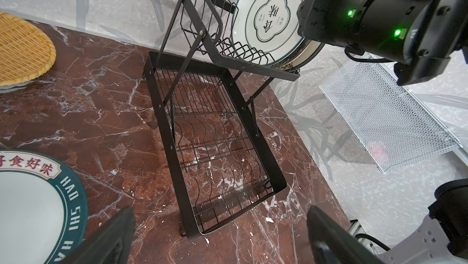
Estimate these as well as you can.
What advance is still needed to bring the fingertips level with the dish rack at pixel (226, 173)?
284 millimeters.

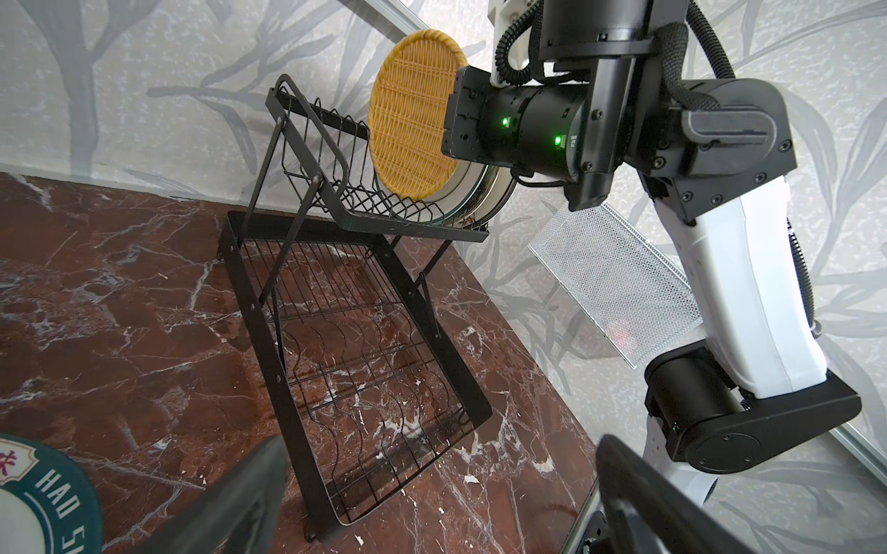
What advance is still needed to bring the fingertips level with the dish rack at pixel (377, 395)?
282 millimeters.

